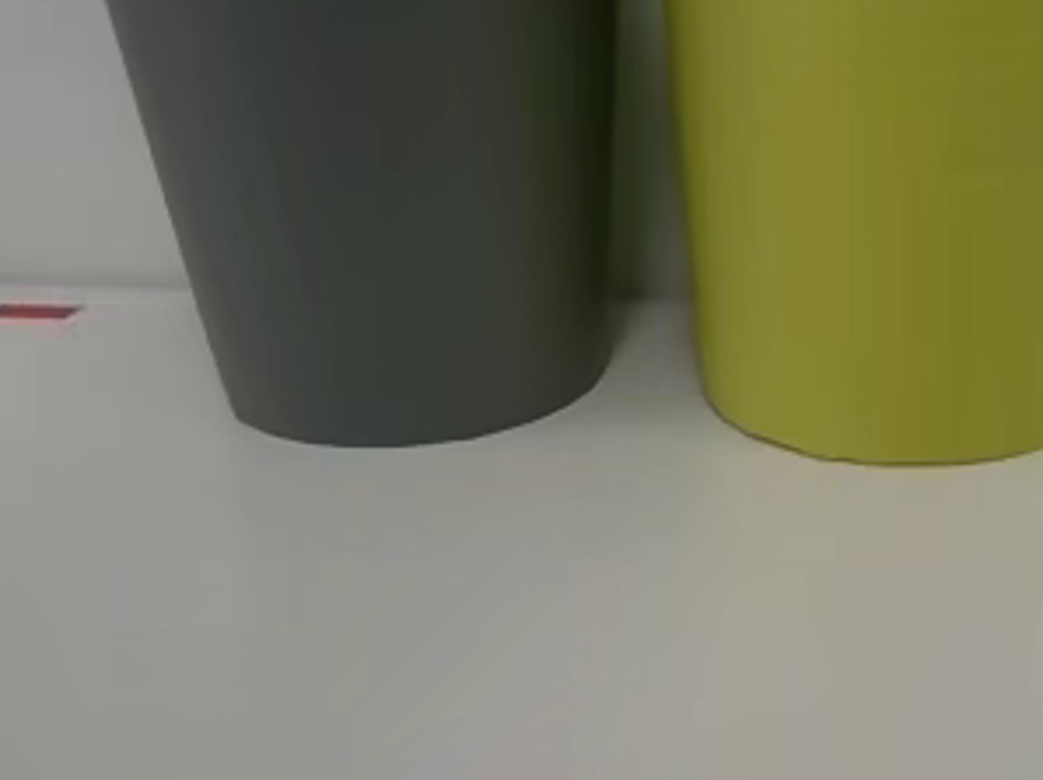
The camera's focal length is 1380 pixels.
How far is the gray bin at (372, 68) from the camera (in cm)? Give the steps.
Physical size ≈ 16.5 cm
Opposite edges: (134, 92), (610, 92)
Apparent size = 610 - 134 = 476 px
Distance from the camera = focal length · physical size / apparent size = 1380 · 16.5 / 476 = 47.8 cm
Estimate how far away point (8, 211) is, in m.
0.692
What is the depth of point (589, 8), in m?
0.476
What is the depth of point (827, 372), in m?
0.479
